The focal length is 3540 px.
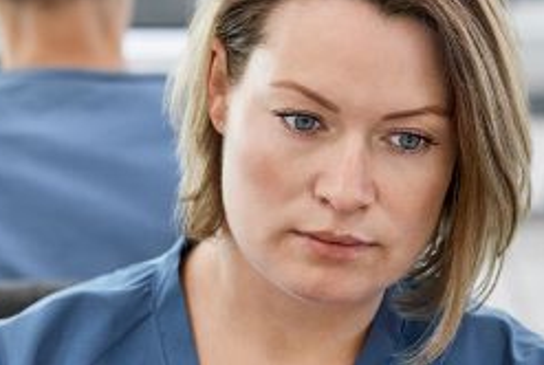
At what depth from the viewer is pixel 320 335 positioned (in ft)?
7.42

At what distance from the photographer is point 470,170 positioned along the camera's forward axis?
213 centimetres

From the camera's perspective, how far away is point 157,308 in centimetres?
225

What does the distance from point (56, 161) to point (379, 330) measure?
1.15 meters

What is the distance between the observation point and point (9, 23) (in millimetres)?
3616

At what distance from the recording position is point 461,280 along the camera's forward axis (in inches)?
87.8

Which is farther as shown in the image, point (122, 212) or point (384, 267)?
point (122, 212)

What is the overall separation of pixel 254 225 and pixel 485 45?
175 millimetres

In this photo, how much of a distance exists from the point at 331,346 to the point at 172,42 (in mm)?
4370

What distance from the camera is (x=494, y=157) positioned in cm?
213

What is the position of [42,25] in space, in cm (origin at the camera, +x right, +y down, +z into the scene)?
(-23, -16, 358)

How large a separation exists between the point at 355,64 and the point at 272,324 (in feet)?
0.83

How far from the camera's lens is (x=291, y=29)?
213 centimetres

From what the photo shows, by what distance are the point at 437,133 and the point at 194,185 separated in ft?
1.04

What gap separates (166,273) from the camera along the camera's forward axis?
7.49 ft

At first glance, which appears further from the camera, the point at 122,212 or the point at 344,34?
the point at 122,212

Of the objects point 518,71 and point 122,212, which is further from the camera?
point 122,212

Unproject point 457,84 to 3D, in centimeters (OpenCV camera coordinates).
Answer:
(11, -6, 208)

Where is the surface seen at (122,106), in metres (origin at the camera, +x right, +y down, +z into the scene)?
(-0.14, -0.07, 3.42)

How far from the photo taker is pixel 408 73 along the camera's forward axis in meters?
2.07

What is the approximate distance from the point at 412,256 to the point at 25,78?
1357 mm
